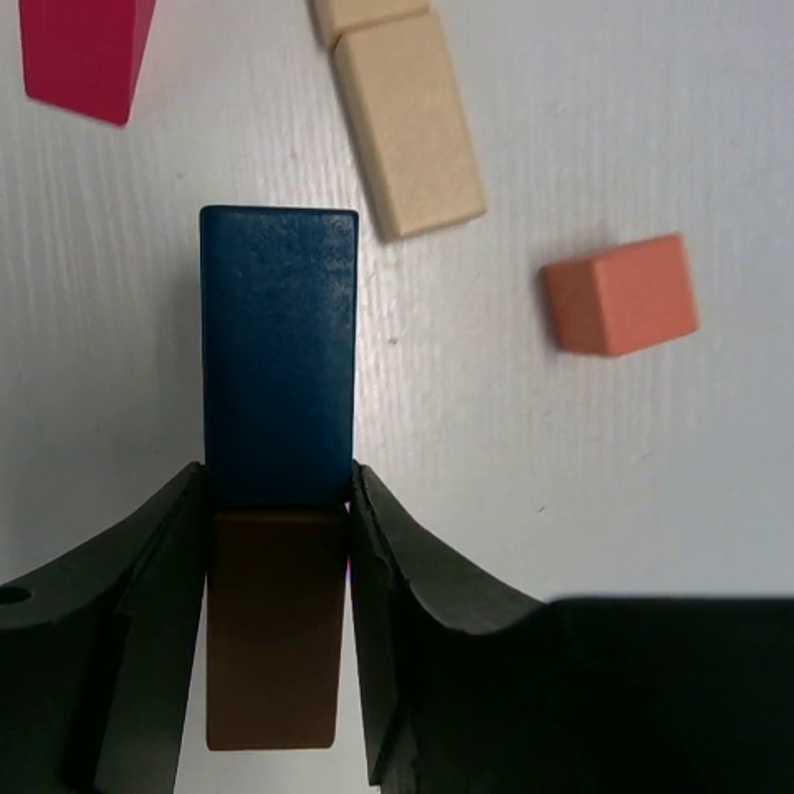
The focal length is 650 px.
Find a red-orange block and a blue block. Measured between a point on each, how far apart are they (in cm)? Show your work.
Red-orange block: pixel (622, 298), depth ≈ 18.5 cm
Blue block: pixel (277, 265), depth ≈ 12.2 cm
Difference across the image ≈ 9.6 cm
Depth difference = 18.5 − 12.2 = 6.3 cm
Distance = √(difference across the image² + depth difference²) = √(9.6² + 6.3²) = 11.5 cm
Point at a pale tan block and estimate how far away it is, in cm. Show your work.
Pixel: (394, 65)
Opposite edges: (358, 140), (464, 113)
Size in the image = √((464 − 358)² + (140 − 113)²) = 109 px
Physical size ≈ 3.1 cm
Depth = focal length × physical size / size in the image = 650 × 3.1 / 109 = 18.5 cm
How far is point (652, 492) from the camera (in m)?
0.227
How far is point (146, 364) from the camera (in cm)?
19.9
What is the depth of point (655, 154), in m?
0.210
